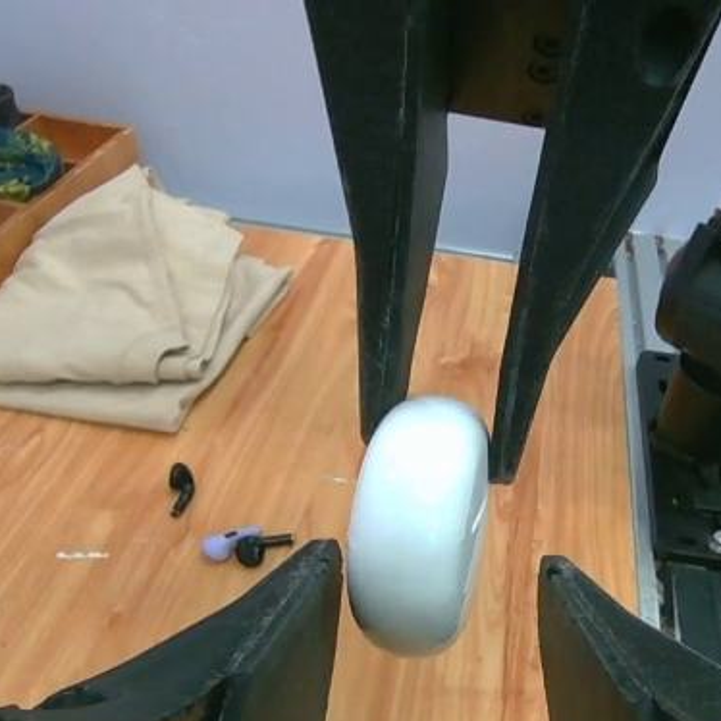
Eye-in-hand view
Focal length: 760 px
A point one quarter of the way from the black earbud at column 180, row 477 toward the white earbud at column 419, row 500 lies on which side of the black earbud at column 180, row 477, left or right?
right
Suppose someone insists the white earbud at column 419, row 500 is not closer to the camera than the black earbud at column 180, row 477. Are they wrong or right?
wrong
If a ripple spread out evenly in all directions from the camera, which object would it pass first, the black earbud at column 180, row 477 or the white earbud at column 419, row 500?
the white earbud
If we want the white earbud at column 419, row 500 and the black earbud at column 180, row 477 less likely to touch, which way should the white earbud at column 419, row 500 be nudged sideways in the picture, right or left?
right
